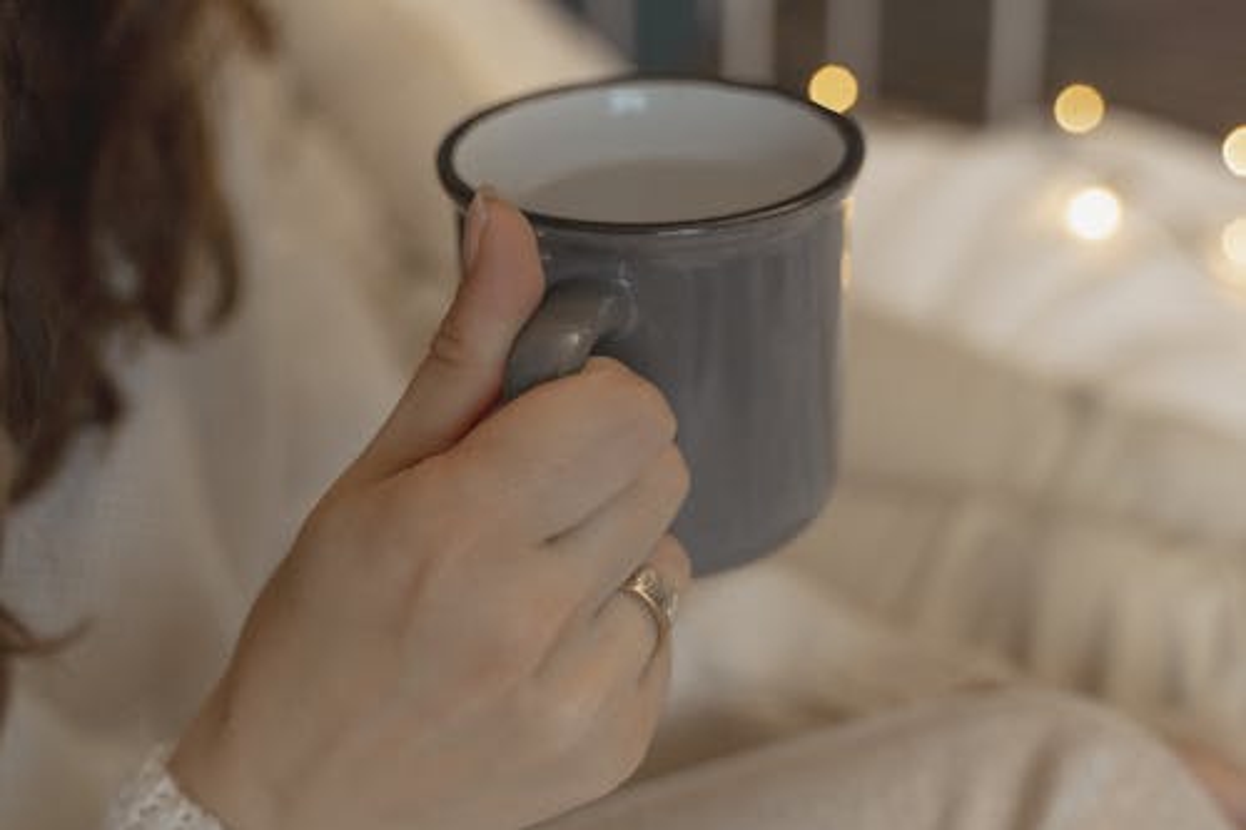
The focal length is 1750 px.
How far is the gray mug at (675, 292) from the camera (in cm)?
52.2
